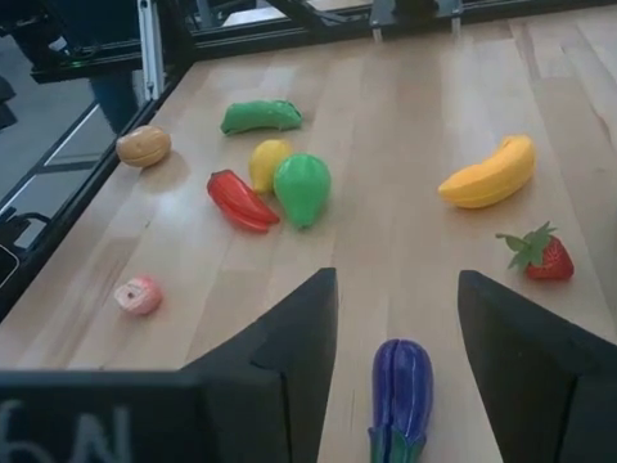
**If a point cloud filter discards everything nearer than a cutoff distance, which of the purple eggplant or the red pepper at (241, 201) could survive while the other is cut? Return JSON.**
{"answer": "the red pepper"}

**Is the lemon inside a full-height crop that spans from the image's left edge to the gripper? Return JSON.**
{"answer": "yes"}

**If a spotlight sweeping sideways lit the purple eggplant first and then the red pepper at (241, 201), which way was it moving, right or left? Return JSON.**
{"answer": "left"}

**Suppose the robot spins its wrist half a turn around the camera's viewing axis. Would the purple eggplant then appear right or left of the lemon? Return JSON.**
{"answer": "left"}

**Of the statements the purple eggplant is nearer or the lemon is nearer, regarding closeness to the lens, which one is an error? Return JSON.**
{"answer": "the lemon is nearer"}

